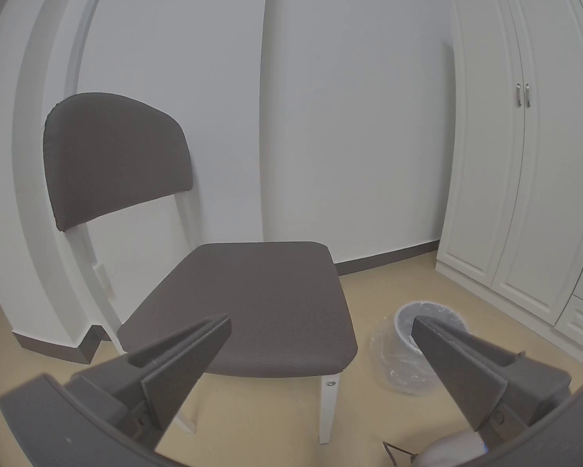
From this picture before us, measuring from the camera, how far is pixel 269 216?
945mm

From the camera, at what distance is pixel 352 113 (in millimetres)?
851

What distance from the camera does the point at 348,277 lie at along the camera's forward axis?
3.805ft

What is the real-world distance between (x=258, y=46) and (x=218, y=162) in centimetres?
36.8

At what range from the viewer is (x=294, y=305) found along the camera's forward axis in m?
0.327

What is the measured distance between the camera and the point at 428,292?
93.4 centimetres

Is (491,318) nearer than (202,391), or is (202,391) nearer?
(202,391)

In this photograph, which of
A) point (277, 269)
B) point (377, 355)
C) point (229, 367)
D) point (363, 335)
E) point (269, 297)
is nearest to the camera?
point (229, 367)

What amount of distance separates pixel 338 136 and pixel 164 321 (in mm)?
947

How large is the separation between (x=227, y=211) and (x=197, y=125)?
0.268m

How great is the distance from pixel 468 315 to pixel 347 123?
1128mm

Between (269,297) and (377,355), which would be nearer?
(269,297)

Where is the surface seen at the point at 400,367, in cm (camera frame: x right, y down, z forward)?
(27.6, 36.2, 43.1)

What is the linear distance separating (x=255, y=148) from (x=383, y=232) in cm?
92.6

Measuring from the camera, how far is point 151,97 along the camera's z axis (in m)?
0.434

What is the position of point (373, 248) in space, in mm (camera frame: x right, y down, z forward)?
(502, 95, 1174)

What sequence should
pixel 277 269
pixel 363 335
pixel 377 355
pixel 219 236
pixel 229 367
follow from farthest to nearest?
pixel 363 335 > pixel 219 236 > pixel 377 355 > pixel 277 269 > pixel 229 367

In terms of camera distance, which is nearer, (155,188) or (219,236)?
(155,188)

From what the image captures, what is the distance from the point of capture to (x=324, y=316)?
30.1cm

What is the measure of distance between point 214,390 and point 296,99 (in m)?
1.159

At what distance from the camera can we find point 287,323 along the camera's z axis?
11.44 inches

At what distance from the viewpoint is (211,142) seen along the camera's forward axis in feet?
1.727

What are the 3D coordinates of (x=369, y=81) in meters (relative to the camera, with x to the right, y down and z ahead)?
(0.377, -0.771, 0.803)
